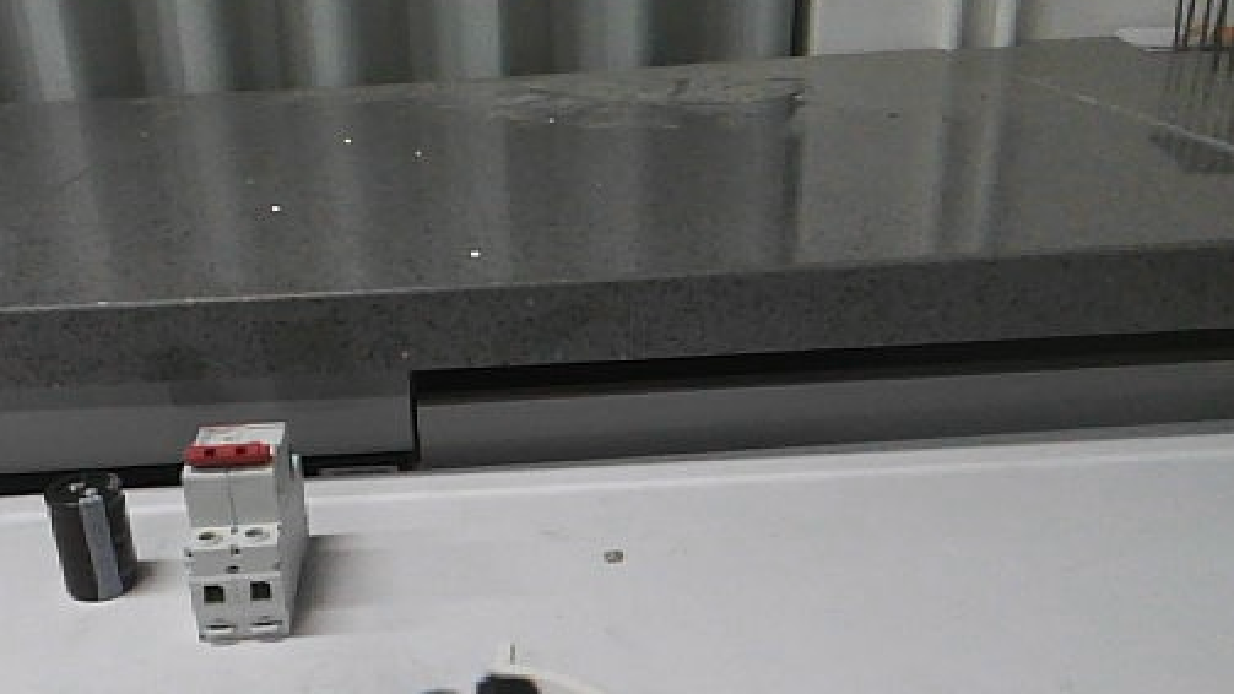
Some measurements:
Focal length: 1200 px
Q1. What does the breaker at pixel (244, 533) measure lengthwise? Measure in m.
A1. 0.081 meters

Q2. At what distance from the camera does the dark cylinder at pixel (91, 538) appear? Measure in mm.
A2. 477 millimeters

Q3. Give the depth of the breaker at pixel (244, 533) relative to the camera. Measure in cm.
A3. 45.1 centimeters

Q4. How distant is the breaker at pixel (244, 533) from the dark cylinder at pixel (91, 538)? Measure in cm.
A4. 6.9 centimeters

